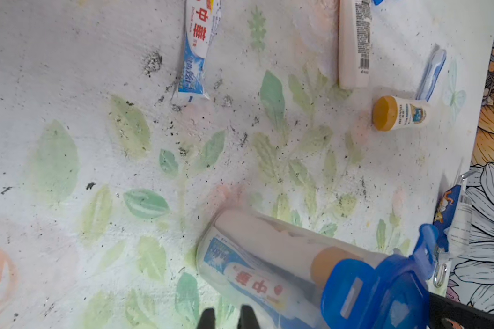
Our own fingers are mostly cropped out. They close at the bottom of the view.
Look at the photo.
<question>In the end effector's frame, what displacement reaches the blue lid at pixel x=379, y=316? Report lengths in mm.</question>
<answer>right 75 / down 55 / forward 44</answer>
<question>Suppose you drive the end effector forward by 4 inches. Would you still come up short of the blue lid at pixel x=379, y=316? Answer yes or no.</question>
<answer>no</answer>
